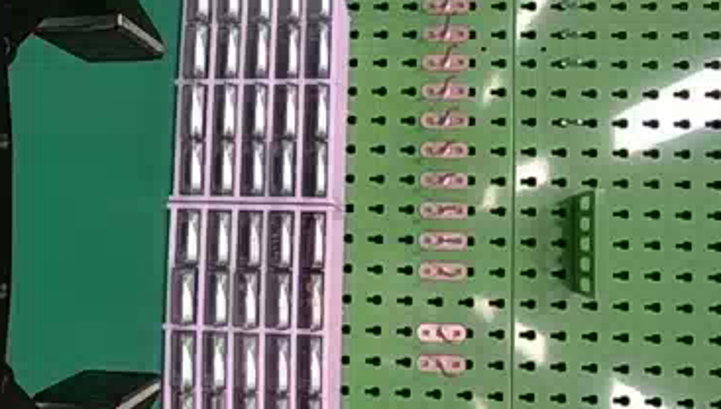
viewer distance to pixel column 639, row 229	67.0 cm
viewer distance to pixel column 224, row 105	57.8 cm
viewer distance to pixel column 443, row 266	68.9 cm
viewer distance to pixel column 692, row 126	67.8 cm
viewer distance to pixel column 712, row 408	63.6 cm
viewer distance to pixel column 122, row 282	47.9 cm
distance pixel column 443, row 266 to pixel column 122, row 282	45.5 cm
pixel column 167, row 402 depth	55.0 cm
